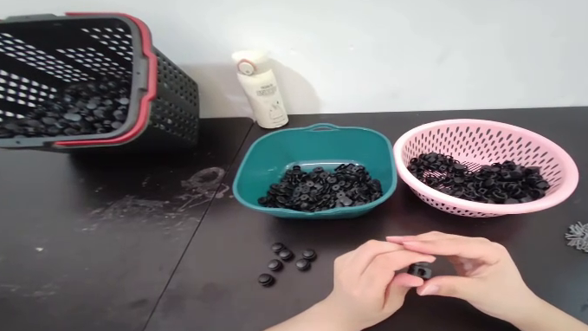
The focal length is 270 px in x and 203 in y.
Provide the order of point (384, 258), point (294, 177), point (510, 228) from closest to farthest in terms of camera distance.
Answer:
point (384, 258) < point (510, 228) < point (294, 177)

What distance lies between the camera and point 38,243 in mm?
477

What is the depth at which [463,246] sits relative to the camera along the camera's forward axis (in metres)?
0.189

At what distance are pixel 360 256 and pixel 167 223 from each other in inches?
13.62

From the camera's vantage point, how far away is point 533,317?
0.177 metres

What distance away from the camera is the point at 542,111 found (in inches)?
19.30

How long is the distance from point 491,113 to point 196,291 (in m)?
0.649

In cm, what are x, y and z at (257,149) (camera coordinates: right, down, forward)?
(-5.3, -3.1, 43.7)

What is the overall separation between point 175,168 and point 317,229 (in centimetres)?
31.6

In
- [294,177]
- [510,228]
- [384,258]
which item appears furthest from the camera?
[294,177]

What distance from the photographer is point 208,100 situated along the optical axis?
681 mm

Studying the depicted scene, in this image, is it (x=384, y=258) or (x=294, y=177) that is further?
(x=294, y=177)

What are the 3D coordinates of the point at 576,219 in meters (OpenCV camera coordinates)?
(0.395, 0.097, 0.313)

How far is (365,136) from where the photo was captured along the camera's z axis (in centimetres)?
43.0

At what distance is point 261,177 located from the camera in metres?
0.436

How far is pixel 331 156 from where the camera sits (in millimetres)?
473

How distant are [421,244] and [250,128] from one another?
52.7 centimetres

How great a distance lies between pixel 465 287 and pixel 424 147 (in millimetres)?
328

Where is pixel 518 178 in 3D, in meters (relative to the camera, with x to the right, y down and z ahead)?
(0.321, 0.022, 0.343)

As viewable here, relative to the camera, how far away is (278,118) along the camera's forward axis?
2.011ft

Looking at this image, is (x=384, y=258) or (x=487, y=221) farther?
(x=487, y=221)

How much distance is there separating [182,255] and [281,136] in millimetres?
272
